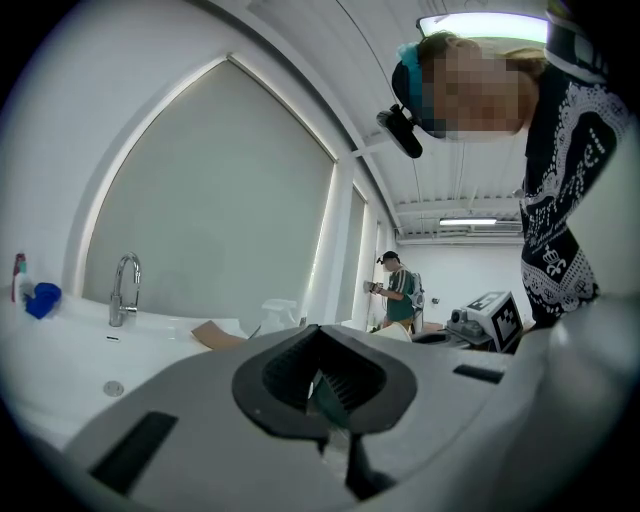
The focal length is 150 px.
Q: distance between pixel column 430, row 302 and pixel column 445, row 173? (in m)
2.78
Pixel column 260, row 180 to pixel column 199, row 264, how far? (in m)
0.67
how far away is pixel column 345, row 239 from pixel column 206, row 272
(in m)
1.28
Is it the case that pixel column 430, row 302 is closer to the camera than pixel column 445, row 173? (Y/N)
N
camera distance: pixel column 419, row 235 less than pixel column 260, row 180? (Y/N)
N
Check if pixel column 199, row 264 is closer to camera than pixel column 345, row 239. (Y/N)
Y
